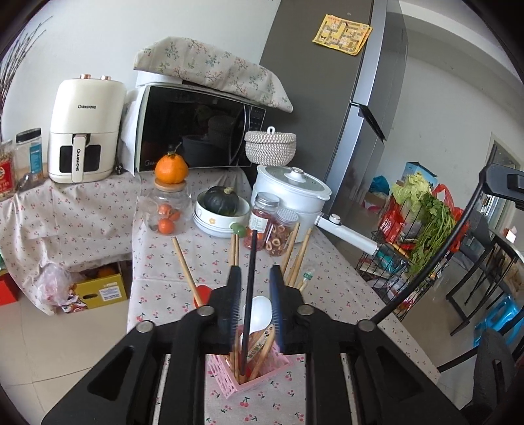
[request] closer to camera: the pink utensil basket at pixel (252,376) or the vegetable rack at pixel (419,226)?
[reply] I'd say the pink utensil basket.
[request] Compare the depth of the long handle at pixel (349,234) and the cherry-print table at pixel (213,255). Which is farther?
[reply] It's the long handle.
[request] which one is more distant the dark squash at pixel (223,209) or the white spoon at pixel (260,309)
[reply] I think the dark squash.
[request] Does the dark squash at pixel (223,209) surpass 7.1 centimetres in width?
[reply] Yes.
